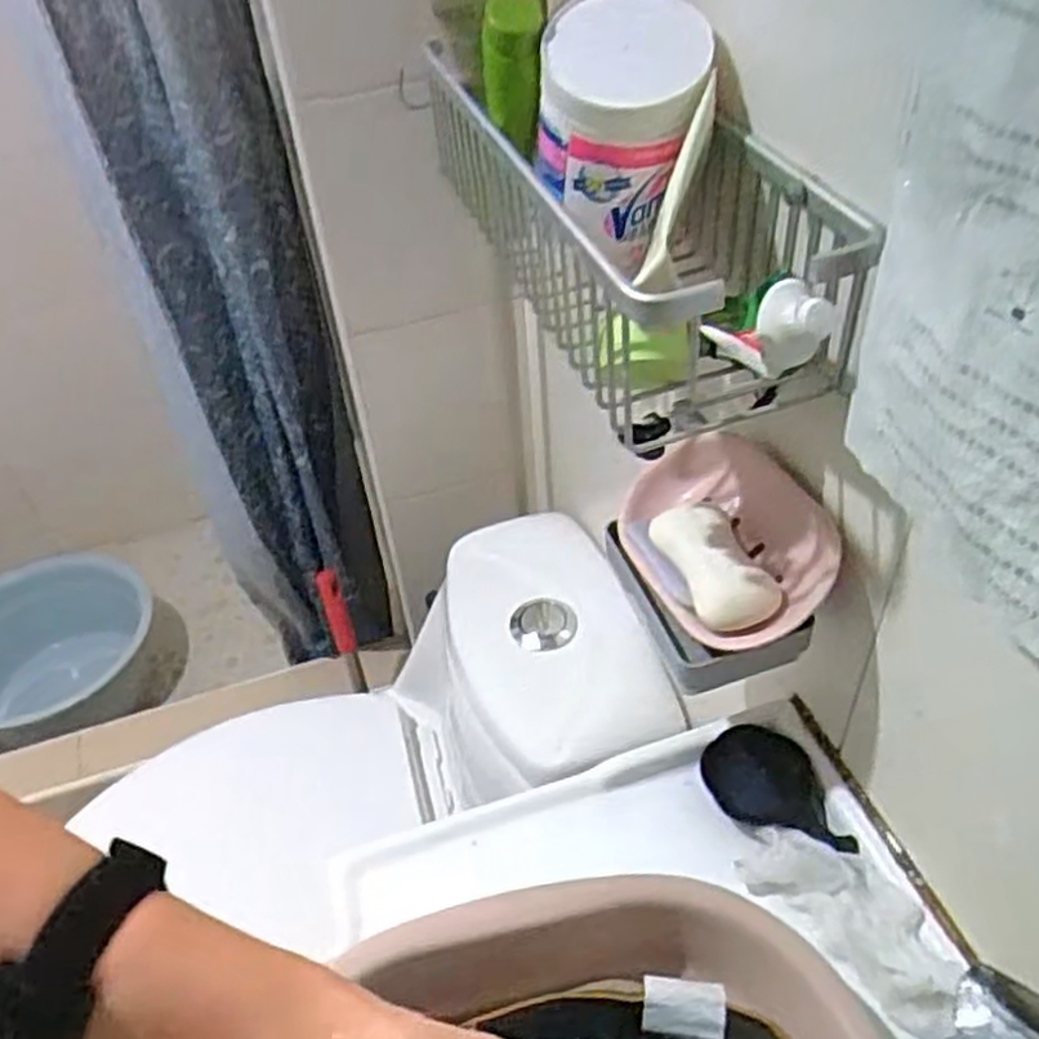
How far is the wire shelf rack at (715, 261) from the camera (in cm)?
52.9
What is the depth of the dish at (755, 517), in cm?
53.4
